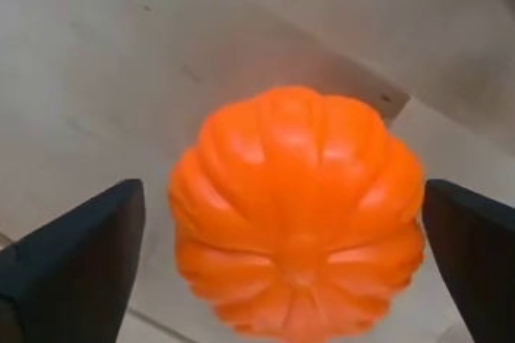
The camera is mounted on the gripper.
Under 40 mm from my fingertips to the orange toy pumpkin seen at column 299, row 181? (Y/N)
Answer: Y
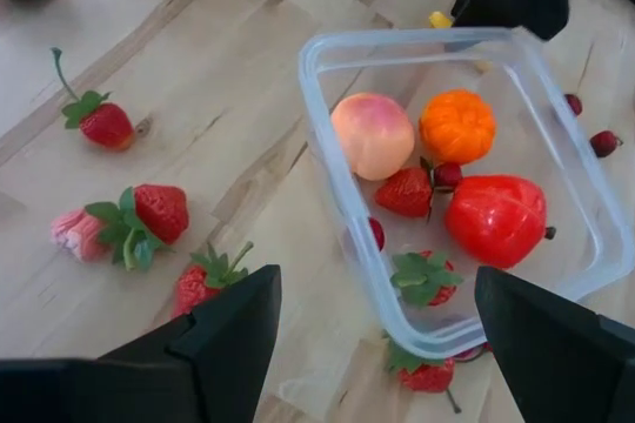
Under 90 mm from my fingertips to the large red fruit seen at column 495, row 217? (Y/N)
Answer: N
